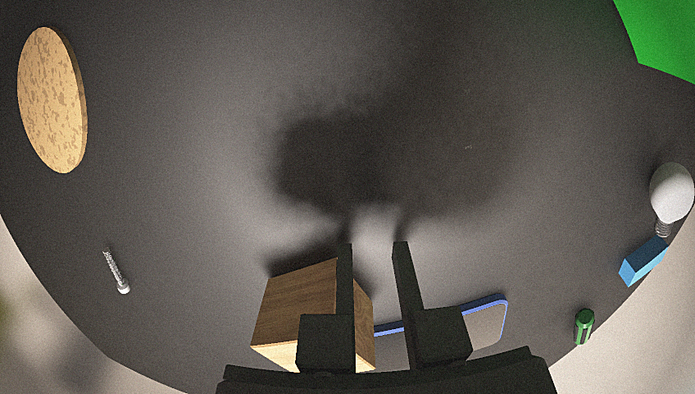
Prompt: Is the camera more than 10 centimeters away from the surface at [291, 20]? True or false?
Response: false

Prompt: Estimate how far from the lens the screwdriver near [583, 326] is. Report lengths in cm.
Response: 15.9

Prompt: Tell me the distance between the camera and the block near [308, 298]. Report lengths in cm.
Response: 11.1

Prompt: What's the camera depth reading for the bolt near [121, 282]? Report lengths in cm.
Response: 14.4

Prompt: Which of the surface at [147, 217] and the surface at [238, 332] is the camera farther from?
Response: surface at [238, 332]

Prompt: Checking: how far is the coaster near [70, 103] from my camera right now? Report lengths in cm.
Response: 7.5

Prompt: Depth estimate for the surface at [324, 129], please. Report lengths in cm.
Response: 9.2

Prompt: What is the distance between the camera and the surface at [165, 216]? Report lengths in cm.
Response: 11.6

